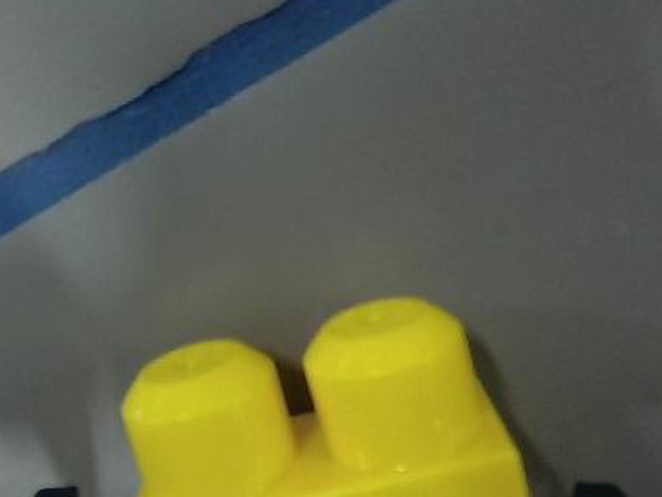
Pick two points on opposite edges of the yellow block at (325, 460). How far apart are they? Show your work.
Real size ≈ 5.8 cm
Endpoints: (138, 460), (518, 460)
Size in pixels = 518 − 138 = 380 px
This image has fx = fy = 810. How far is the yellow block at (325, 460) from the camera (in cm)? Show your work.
Depth = focal length × real size / size in pixels = 810 × 5.8 / 380 = 12.4 cm
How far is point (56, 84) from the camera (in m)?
0.14
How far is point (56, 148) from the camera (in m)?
0.14
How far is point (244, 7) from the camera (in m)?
0.14
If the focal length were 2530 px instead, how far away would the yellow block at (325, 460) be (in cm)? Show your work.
Depth = focal length × real size / size in pixels = 2530 × 5.8 / 380 = 38.6 cm
